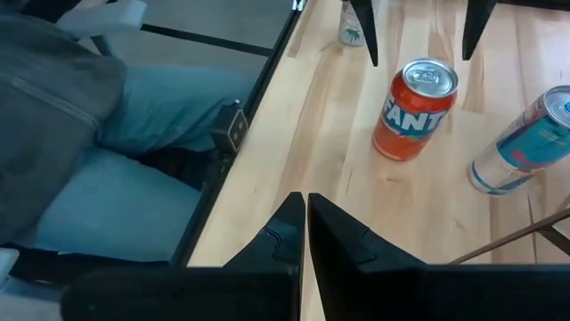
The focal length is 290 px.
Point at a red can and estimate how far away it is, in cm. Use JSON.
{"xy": [422, 94], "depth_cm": 27.8}
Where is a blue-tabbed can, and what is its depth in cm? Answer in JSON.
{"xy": [531, 145], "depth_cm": 26.9}
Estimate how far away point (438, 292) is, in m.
0.035
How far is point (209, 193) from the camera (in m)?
0.367
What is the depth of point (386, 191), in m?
0.359
